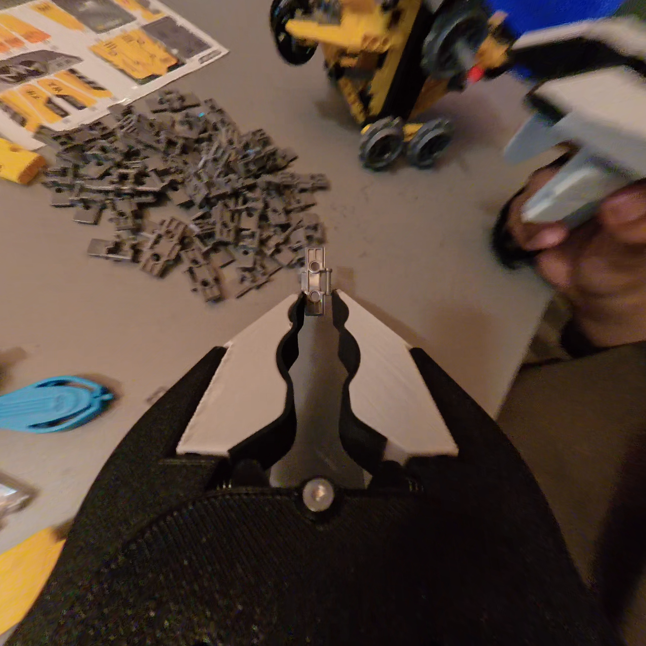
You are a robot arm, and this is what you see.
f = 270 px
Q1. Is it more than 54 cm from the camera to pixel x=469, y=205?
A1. no

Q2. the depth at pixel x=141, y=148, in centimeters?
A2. 18.2 cm

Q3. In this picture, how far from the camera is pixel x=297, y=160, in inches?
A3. 8.9 in

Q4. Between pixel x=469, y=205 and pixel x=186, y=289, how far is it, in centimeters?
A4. 25.3 cm

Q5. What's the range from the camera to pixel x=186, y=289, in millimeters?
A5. 169 mm

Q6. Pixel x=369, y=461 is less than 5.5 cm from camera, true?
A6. no

